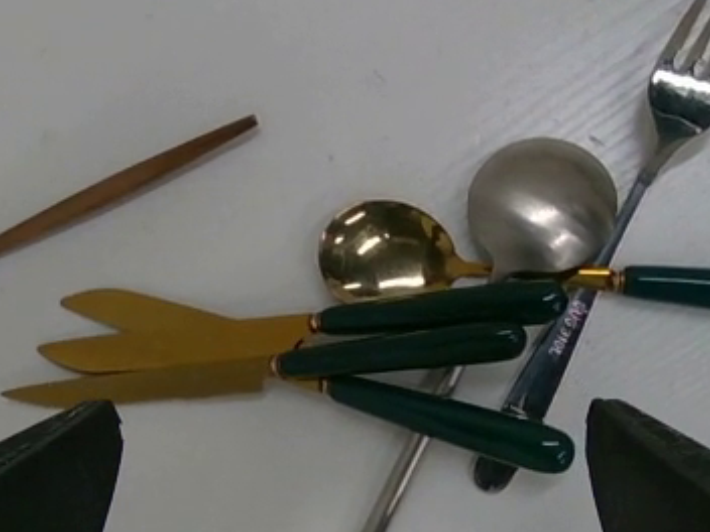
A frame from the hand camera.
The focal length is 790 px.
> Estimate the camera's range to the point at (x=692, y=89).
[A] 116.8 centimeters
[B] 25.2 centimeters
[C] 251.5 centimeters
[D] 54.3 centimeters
[B] 25.2 centimeters
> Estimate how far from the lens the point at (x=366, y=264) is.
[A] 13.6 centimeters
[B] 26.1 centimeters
[B] 26.1 centimeters
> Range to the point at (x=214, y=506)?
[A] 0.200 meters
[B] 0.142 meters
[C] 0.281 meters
[C] 0.281 meters
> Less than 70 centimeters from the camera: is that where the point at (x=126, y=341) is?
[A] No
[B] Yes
[B] Yes
